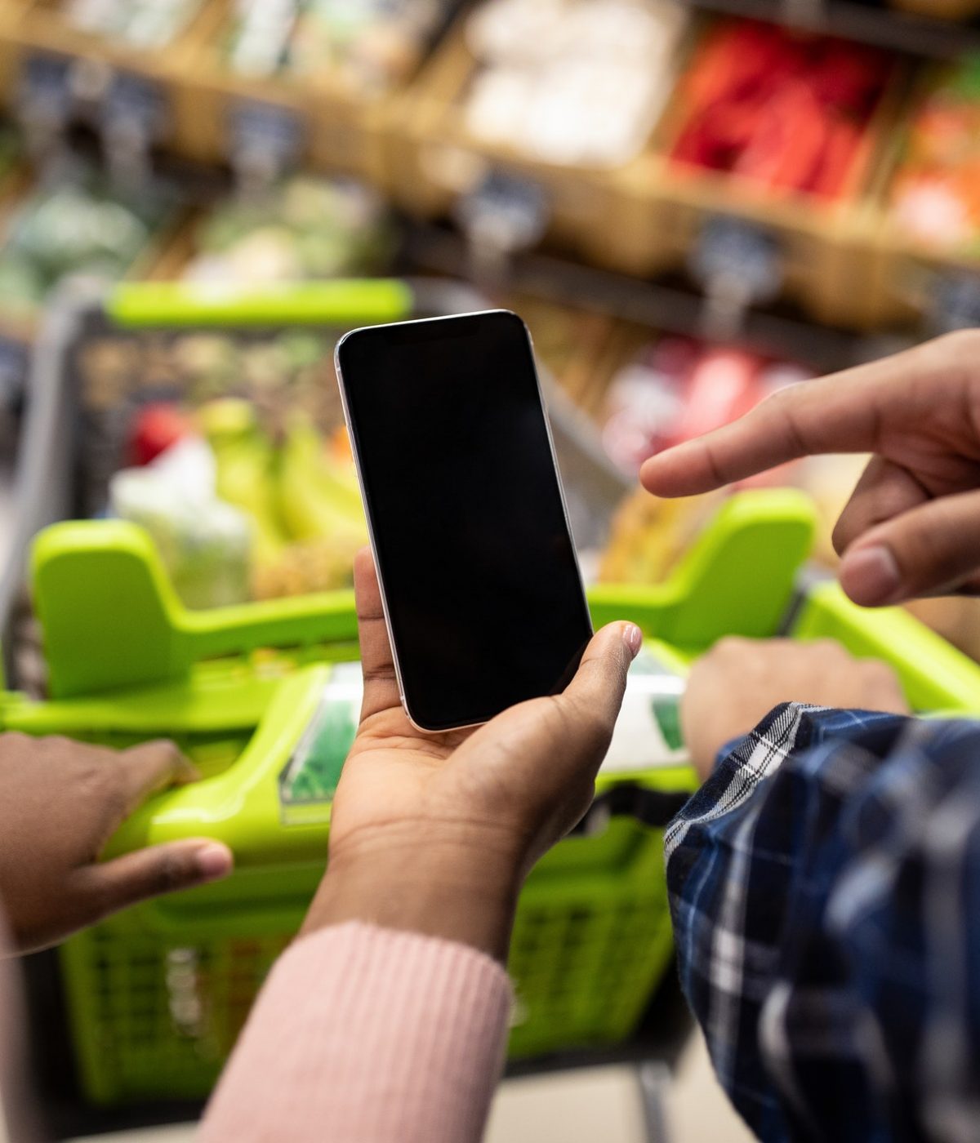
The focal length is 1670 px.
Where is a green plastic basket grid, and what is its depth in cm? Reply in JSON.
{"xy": [220, 976], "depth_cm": 120.3}
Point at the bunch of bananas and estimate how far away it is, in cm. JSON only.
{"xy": [287, 496], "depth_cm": 152.2}
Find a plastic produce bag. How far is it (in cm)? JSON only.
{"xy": [189, 523], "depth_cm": 135.9}
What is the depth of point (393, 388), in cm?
101.1
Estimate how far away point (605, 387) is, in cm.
204.3
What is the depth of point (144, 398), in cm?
155.3
